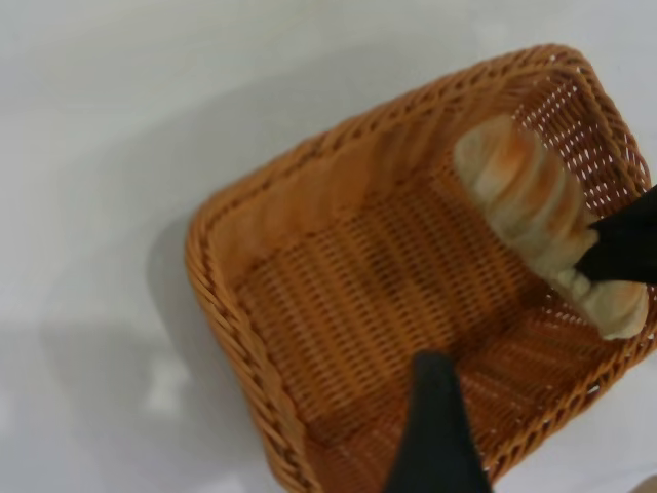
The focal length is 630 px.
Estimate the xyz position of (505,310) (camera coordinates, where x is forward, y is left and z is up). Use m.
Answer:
(0.447, -0.120, -0.040)

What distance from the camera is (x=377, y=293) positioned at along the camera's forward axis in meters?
0.414

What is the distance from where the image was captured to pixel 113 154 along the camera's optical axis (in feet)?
1.239

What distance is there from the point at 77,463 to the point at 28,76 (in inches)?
8.68

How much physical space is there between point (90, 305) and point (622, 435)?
0.394 meters

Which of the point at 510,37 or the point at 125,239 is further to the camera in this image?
the point at 510,37

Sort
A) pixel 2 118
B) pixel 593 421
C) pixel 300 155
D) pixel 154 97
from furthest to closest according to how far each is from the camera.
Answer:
pixel 593 421 > pixel 154 97 > pixel 2 118 > pixel 300 155

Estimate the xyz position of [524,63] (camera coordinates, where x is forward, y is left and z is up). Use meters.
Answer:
(0.390, -0.116, 0.118)

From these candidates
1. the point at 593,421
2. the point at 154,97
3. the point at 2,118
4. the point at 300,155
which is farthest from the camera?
the point at 593,421

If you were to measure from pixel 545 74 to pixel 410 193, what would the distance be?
0.114m

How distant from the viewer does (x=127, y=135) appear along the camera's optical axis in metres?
0.382

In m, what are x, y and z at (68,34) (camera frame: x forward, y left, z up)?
(0.377, 0.159, 0.131)

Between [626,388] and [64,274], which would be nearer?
[64,274]

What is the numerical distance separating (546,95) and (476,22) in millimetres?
112

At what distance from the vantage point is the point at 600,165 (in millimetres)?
409

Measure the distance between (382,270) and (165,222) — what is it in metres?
0.142

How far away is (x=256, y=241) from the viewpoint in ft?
1.215

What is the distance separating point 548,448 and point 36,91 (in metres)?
0.411

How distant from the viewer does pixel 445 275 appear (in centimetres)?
43.4

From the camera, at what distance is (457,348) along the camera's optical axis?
16.92 inches

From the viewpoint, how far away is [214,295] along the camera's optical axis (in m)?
0.294

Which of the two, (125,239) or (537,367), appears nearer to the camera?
(125,239)

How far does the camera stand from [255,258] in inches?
15.11
